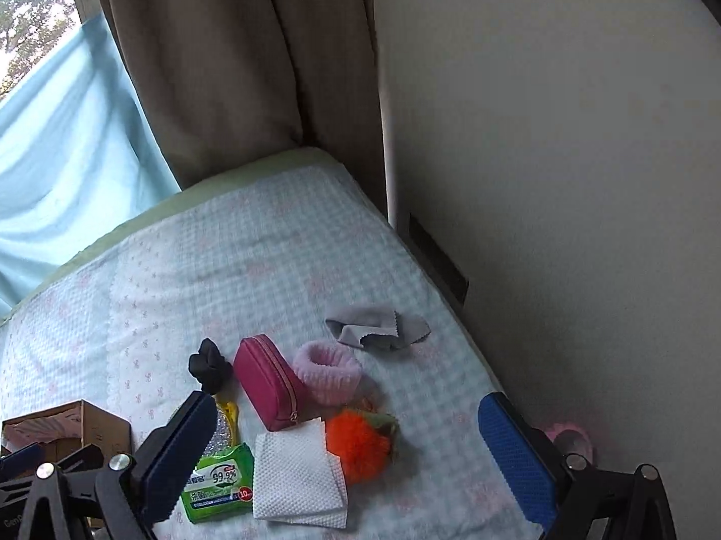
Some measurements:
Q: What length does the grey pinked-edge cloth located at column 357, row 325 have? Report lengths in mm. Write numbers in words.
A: One hundred thirty millimetres.
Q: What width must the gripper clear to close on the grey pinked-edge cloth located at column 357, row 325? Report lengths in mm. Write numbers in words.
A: Fifty-three millimetres.
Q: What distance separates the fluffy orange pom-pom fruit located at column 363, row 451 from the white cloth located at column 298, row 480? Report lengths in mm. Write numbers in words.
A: Seventy-nine millimetres.
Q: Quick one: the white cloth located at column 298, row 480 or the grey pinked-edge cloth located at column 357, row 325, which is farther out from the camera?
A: The grey pinked-edge cloth.
